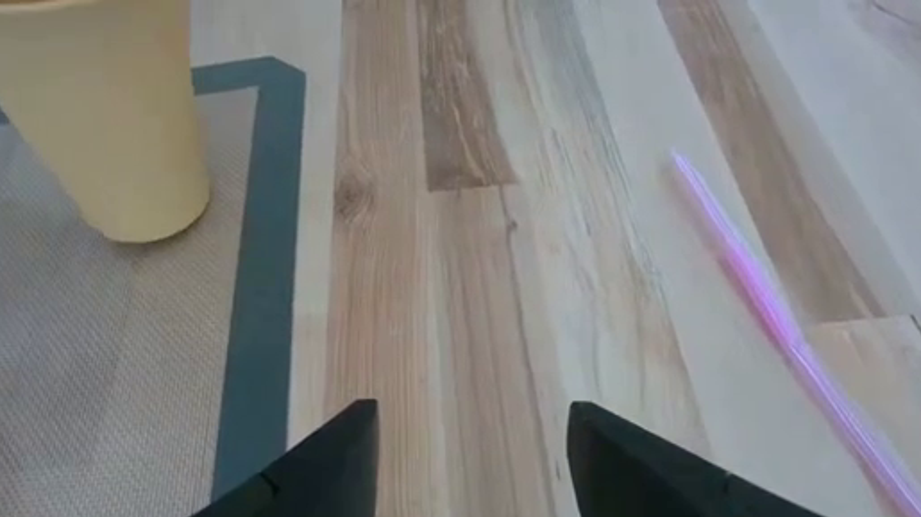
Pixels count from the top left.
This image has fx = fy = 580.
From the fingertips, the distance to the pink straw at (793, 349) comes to 0.15 m.
